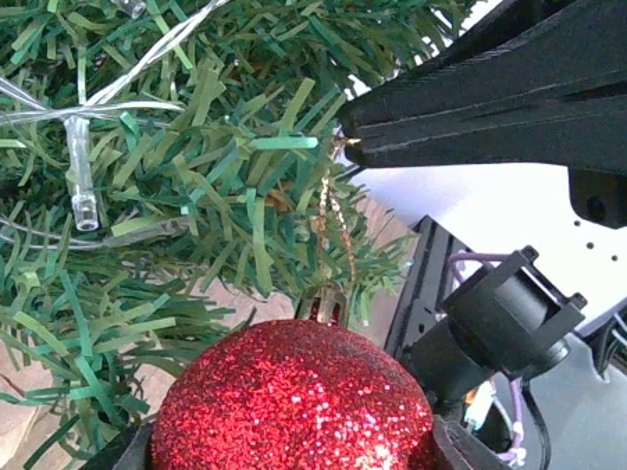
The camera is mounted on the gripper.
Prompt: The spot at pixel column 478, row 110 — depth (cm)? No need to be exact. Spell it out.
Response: eleven centimetres

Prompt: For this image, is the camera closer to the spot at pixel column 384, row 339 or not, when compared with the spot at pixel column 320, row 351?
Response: no

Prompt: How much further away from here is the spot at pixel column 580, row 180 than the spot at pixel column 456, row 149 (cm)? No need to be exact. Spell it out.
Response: five centimetres

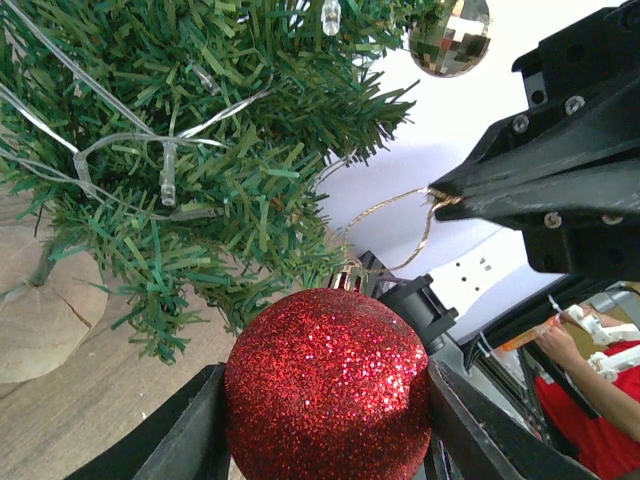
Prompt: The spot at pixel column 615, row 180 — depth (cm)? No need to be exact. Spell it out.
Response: eleven centimetres

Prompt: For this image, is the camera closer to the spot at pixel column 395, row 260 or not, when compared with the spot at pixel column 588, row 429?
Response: yes

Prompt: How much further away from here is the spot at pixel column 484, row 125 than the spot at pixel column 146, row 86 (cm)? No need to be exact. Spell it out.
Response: fifty-two centimetres

